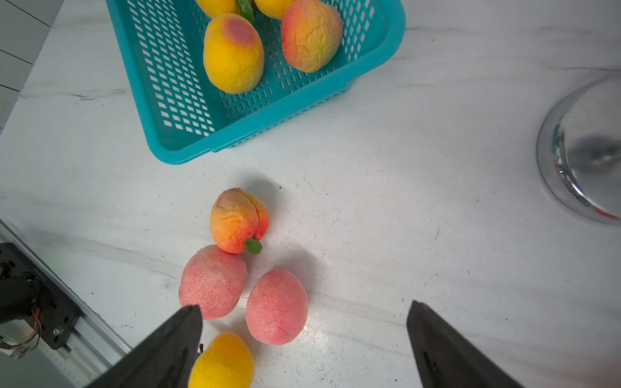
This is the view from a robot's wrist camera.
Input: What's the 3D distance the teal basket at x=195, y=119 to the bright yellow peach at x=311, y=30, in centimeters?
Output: 17.1
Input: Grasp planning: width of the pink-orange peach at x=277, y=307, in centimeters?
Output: 6.8
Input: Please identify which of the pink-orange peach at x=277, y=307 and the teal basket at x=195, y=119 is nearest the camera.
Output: pink-orange peach
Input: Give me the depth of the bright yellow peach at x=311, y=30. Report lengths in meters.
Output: 0.231
